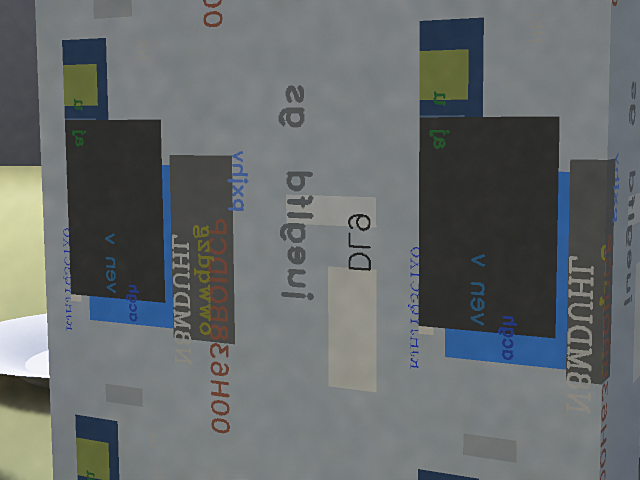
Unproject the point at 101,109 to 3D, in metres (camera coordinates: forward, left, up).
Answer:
(0.345, 0.073, 0.043)

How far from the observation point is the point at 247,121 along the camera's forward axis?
0.320 metres

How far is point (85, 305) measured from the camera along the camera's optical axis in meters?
0.358

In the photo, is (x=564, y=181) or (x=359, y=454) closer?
(x=564, y=181)

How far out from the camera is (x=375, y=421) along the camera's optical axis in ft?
1.018

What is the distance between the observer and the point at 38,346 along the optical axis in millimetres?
580

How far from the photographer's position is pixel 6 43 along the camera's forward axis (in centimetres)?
306.3

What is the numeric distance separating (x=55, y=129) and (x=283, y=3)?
97 mm

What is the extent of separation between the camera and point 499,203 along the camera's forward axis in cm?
28.5

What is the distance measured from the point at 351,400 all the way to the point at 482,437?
0.137ft

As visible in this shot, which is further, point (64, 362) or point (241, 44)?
point (64, 362)

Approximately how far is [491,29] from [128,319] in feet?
0.508

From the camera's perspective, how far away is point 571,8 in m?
0.271

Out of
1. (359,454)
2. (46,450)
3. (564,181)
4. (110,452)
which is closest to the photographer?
(564,181)

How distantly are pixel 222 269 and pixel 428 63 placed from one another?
94 millimetres

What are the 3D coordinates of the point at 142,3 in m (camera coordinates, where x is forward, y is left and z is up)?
(0.333, 0.057, 0.076)

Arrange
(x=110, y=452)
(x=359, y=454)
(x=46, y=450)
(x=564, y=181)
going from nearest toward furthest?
1. (x=564, y=181)
2. (x=359, y=454)
3. (x=110, y=452)
4. (x=46, y=450)

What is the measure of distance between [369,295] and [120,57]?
11.5cm

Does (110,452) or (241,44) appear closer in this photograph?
(241,44)

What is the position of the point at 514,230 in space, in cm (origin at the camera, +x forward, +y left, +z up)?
(28.4, -5.3, 0.3)

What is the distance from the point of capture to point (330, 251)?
0.311 metres

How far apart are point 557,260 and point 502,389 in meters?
0.040

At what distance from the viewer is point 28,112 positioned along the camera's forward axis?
121.66 inches
